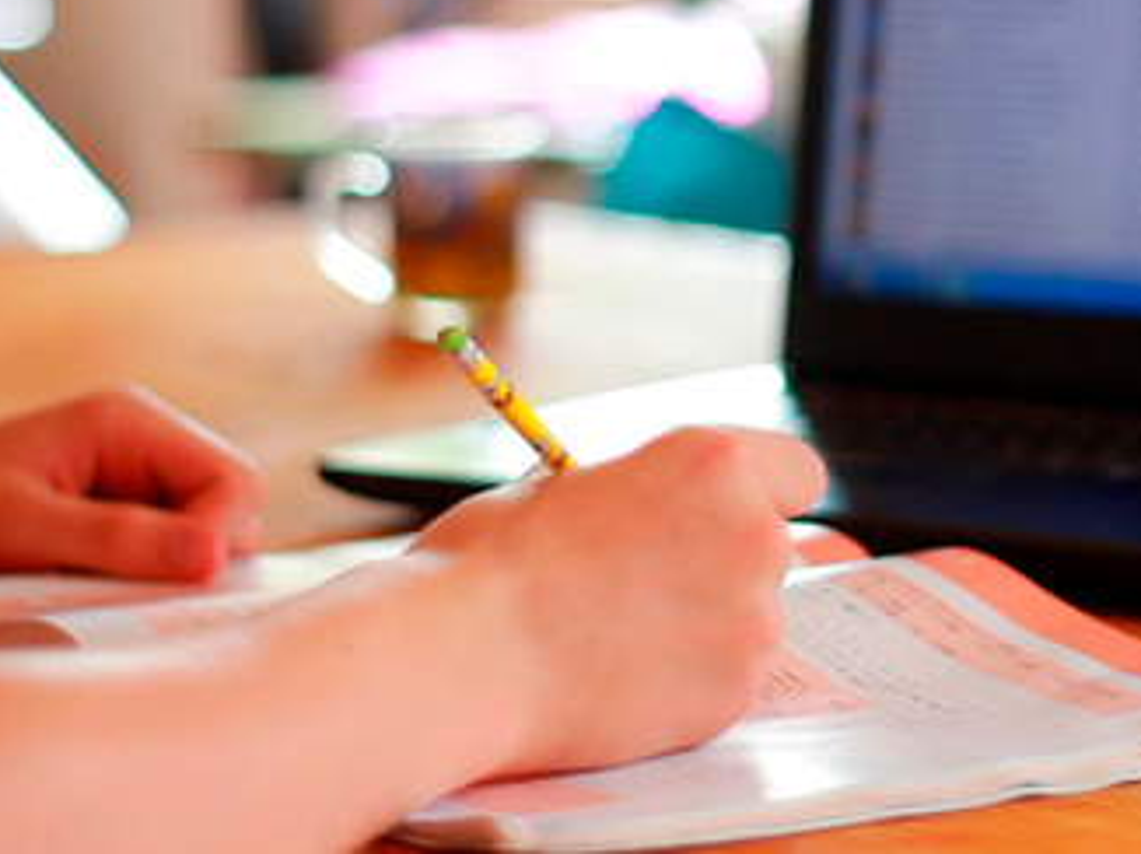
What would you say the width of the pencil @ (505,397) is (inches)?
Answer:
0.3 in
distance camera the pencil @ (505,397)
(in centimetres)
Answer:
108.3 cm
